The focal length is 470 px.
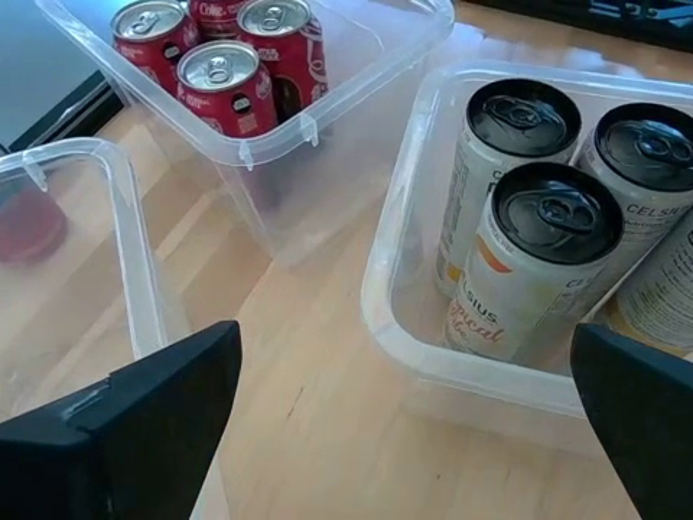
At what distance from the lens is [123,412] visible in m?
0.065

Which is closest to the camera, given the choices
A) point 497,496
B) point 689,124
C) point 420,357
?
point 420,357

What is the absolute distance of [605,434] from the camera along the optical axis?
0.091 metres

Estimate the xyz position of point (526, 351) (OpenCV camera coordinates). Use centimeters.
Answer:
(9.5, 4.8, 24.4)

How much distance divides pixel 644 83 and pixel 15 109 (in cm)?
57.1

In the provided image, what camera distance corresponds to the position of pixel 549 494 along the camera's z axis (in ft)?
0.938

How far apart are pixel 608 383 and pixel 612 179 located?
0.154m

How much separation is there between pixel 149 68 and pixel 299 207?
0.152 meters

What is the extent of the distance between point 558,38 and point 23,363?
2.046 ft

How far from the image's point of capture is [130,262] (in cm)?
21.1

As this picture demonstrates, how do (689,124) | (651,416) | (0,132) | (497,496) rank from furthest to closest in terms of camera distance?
(0,132)
(497,496)
(689,124)
(651,416)

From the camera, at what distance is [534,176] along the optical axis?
20.6 cm

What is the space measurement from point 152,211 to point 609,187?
360 millimetres

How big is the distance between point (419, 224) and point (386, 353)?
77 mm

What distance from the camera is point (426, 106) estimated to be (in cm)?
25.8

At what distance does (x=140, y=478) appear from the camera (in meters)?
0.068

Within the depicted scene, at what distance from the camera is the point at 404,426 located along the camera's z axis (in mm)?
311

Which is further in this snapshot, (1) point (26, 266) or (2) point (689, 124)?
(1) point (26, 266)

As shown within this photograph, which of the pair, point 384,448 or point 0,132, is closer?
point 384,448

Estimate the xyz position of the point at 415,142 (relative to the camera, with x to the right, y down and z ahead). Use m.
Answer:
(0.036, -0.061, 0.244)

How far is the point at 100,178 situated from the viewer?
0.818 ft

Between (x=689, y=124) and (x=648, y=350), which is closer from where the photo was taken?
(x=648, y=350)

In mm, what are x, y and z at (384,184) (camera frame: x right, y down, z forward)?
(35, -68, 422)
